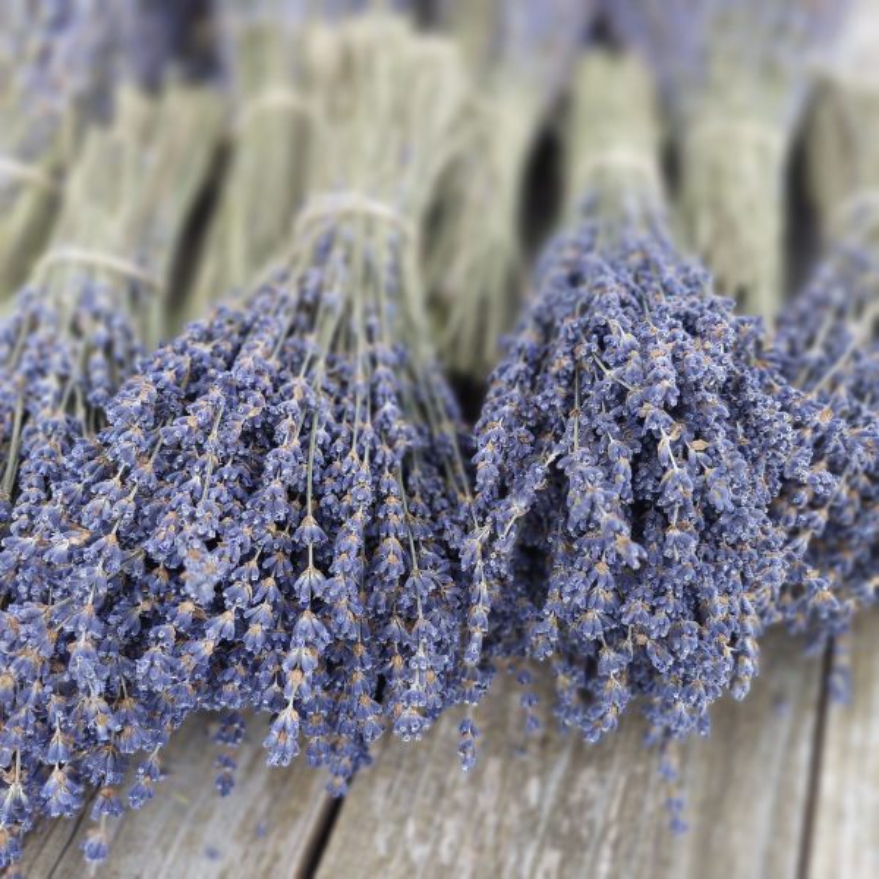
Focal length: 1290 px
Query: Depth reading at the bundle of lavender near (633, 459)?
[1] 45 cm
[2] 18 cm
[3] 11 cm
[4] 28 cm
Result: 1
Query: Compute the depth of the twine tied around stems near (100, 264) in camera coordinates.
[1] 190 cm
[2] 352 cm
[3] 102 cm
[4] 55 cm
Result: 4
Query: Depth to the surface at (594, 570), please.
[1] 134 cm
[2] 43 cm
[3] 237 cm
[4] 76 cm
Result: 2
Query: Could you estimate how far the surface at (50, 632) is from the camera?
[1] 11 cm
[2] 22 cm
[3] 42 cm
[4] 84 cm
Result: 3
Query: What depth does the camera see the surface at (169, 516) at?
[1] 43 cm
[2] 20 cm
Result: 1
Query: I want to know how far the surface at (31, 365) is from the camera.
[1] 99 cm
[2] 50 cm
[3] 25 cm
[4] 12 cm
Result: 2
